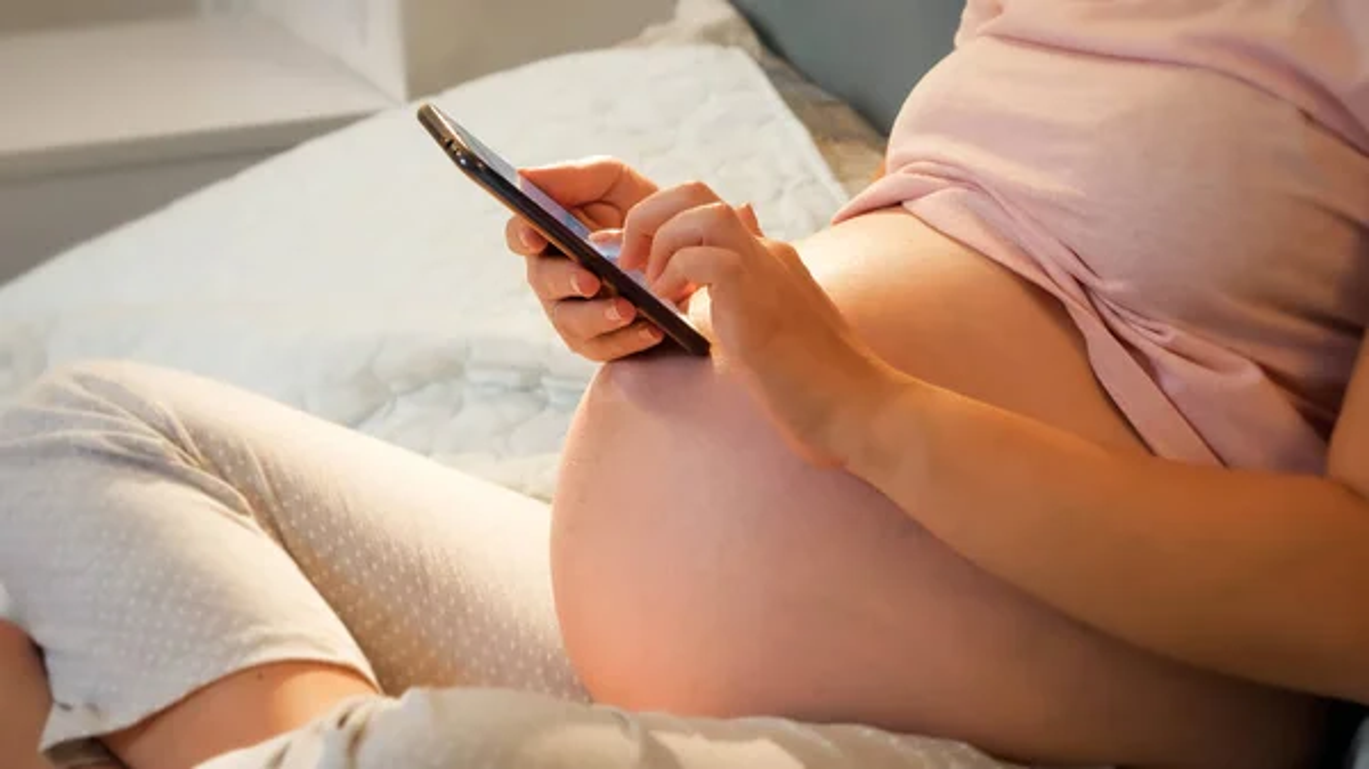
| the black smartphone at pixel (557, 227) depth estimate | 91 centimeters |
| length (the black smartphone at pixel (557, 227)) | 15 centimeters |
